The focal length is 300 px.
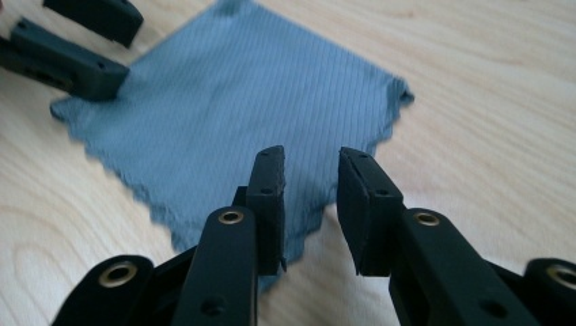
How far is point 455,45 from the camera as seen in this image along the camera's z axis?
16.7 centimetres

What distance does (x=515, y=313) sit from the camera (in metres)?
0.044

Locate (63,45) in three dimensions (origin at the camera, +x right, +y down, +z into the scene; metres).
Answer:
(-0.093, -0.048, 0.121)

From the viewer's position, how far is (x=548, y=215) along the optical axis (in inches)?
4.56

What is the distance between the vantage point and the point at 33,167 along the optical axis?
129 millimetres

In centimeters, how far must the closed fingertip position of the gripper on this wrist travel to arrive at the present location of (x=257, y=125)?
4.2

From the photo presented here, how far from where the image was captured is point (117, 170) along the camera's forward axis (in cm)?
12.7

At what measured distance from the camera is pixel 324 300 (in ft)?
0.332

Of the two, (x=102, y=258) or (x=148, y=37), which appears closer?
(x=102, y=258)

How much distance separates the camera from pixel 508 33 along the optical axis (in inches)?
6.77

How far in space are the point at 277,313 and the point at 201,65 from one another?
127 millimetres

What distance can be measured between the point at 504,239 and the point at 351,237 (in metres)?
0.071

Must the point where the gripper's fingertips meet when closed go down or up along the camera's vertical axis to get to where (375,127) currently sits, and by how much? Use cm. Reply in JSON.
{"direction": "up", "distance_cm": 2.3}

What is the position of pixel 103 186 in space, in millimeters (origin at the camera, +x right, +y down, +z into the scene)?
(-77, 10, 124)

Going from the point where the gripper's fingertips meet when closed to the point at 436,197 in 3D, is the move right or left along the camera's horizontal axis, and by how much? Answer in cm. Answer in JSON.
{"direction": "right", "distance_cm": 5.2}

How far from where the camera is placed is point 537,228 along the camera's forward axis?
4.46 inches

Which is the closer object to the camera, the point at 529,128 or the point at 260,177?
the point at 260,177

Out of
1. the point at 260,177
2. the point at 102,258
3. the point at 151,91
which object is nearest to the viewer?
the point at 260,177

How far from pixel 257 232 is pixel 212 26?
5.67 inches

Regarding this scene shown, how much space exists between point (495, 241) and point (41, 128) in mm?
203

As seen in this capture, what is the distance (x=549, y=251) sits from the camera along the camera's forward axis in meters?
0.109

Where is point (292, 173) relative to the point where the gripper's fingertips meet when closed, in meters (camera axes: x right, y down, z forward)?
(-0.007, -0.002, 0.012)

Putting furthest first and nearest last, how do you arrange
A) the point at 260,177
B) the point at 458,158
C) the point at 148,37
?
1. the point at 148,37
2. the point at 458,158
3. the point at 260,177

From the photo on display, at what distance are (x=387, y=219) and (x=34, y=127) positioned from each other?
6.43 inches

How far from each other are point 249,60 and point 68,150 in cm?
9.7

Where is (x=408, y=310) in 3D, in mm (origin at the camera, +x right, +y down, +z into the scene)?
(26, 31, 62)

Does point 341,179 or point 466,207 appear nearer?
point 341,179
